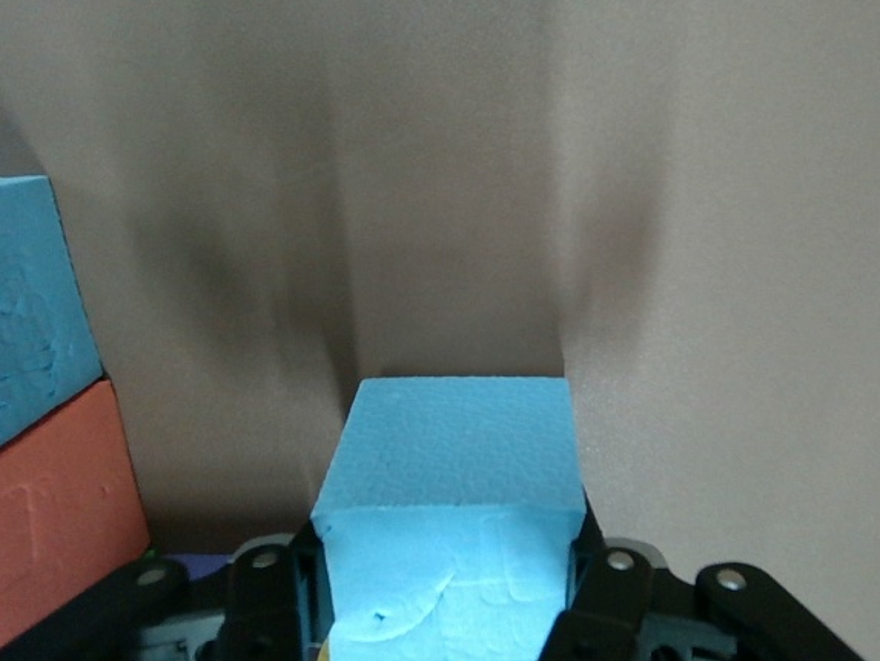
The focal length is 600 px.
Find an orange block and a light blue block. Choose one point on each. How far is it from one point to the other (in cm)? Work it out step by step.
Orange block: pixel (72, 523), depth: about 16.1 cm
Light blue block: pixel (49, 358), depth: about 15.6 cm
Gap across the image: about 4.5 cm
Depth gap = 16.1 - 15.6 = 0.5 cm
Distance = sqrt(gap across the image^2 + depth gap^2) = sqrt(4.5^2 + 0.5^2) = 4.5 cm
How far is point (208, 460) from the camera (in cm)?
18.5
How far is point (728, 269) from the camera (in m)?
0.16
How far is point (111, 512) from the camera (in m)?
0.18
